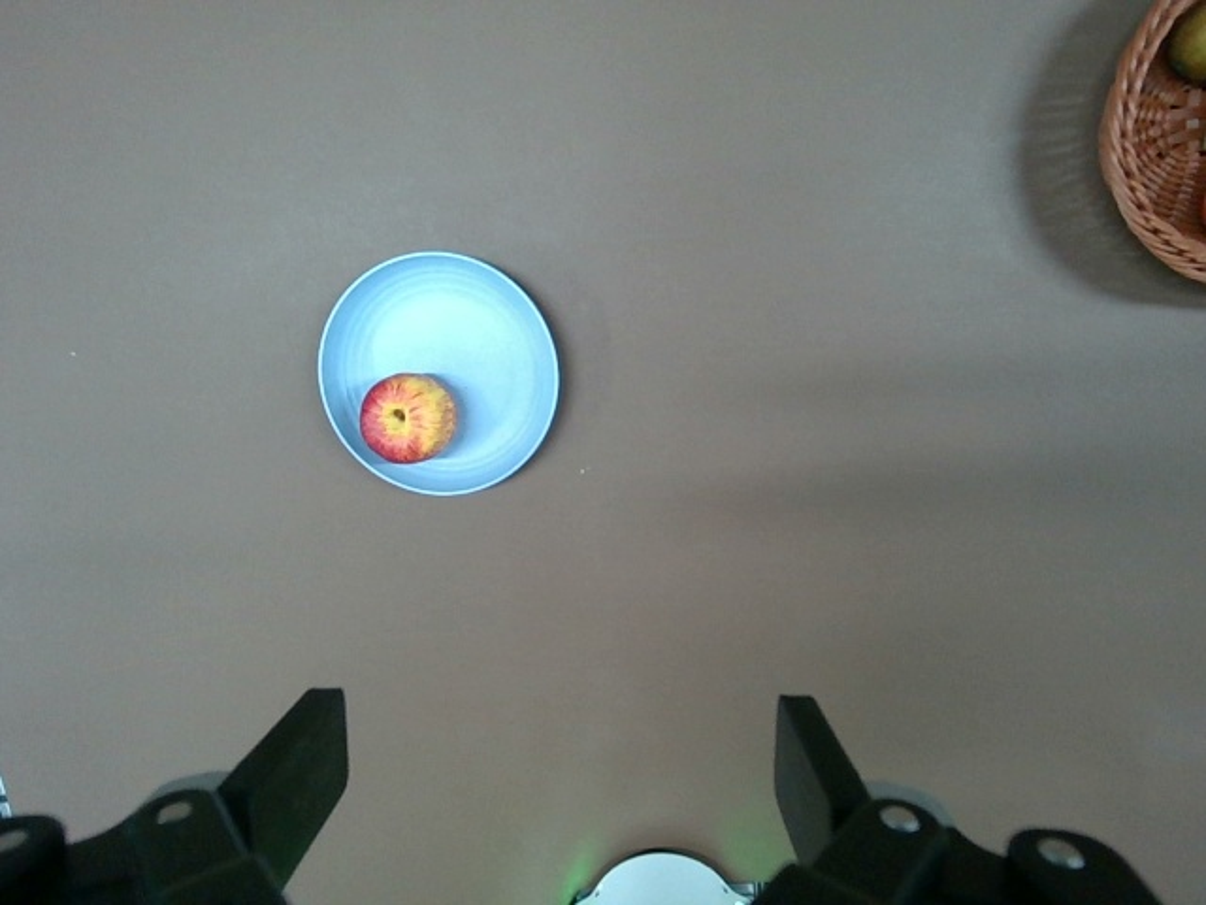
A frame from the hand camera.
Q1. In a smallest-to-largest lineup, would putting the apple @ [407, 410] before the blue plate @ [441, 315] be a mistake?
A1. No

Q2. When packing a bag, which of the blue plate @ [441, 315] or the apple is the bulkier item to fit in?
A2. The blue plate

